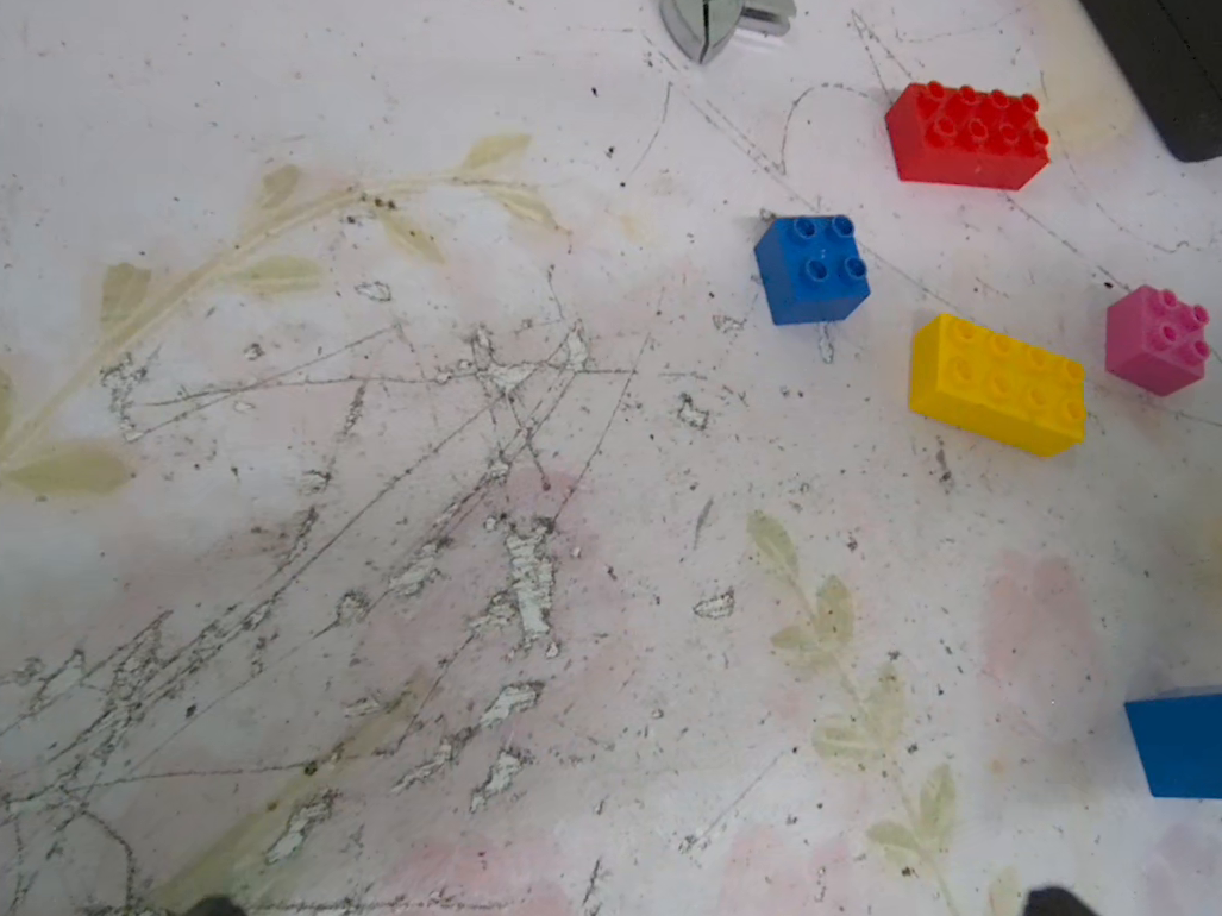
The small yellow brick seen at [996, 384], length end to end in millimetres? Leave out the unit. 67
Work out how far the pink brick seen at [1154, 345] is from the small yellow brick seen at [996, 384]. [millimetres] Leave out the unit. 90
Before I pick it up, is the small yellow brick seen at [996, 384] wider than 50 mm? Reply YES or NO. NO
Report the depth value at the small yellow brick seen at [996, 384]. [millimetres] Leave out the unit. 295
